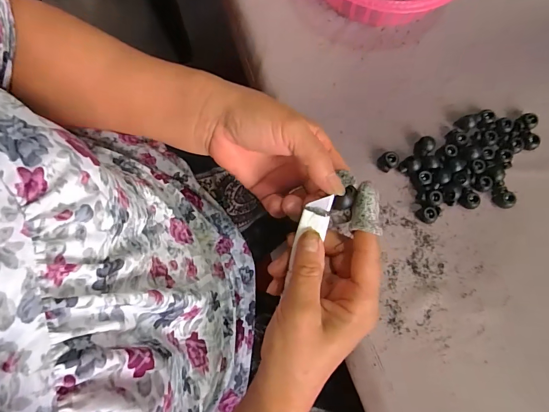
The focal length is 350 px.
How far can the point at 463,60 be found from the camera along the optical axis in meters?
0.36

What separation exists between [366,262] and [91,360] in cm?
17.1

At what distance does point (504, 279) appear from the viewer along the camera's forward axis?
30.1 cm

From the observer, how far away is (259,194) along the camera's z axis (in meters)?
0.30

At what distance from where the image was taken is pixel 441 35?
36.3 centimetres

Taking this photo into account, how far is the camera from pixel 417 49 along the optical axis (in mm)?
359

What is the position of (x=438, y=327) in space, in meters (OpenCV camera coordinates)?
(0.138, 0.102, 0.293)

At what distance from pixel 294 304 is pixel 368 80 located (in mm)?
239

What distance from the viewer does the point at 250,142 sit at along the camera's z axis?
0.25 meters

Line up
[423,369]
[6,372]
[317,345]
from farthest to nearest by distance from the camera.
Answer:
[423,369], [317,345], [6,372]

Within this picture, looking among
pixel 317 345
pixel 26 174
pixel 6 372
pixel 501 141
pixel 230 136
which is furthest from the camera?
pixel 501 141

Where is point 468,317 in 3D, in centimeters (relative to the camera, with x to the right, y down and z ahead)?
(16.4, 9.5, 29.4)

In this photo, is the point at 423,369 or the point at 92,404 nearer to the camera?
the point at 92,404

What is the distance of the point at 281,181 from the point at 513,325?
0.23 meters

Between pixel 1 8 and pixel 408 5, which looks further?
pixel 408 5

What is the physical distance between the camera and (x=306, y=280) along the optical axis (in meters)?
0.23

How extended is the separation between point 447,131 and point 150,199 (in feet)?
0.92

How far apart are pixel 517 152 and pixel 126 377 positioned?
360 millimetres

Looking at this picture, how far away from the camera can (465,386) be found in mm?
283

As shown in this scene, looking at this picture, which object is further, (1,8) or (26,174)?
(1,8)

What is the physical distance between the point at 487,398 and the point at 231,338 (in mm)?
224

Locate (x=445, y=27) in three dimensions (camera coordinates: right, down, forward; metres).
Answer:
(0.181, -0.189, 0.368)

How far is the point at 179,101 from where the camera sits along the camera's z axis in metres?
0.26
